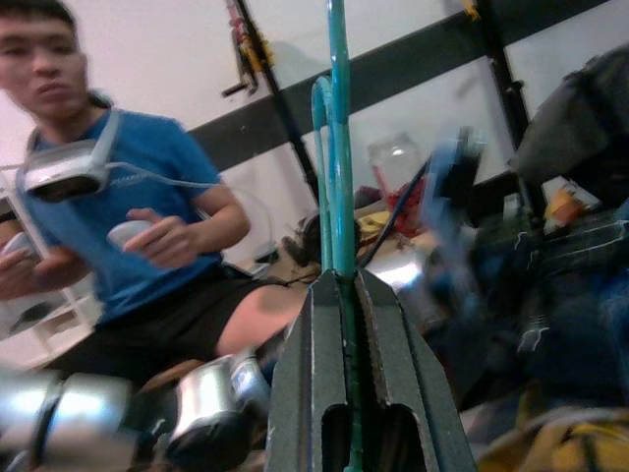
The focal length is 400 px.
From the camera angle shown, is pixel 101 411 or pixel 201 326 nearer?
pixel 101 411

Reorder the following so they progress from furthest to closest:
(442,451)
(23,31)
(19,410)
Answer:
(23,31) → (19,410) → (442,451)

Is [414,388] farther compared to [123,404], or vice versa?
[123,404]

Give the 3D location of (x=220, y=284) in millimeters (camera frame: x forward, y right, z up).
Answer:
(913, -210, -127)

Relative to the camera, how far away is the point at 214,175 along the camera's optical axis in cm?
99.7

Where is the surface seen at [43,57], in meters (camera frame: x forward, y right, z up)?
(0.797, -0.537, 0.344)

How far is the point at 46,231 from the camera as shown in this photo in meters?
0.921

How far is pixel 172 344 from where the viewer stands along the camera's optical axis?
885 mm

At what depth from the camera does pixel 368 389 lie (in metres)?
0.078

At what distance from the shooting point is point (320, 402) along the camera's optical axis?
66 millimetres

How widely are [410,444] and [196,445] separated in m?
0.271

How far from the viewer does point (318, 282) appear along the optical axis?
0.302 feet

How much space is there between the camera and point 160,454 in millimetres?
285

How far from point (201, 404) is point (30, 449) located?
0.349 ft

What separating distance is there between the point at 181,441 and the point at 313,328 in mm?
262

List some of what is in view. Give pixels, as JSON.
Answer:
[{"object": "teal hanger", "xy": [338, 156]}]

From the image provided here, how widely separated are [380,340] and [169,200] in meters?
0.939

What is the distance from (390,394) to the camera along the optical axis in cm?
6.6
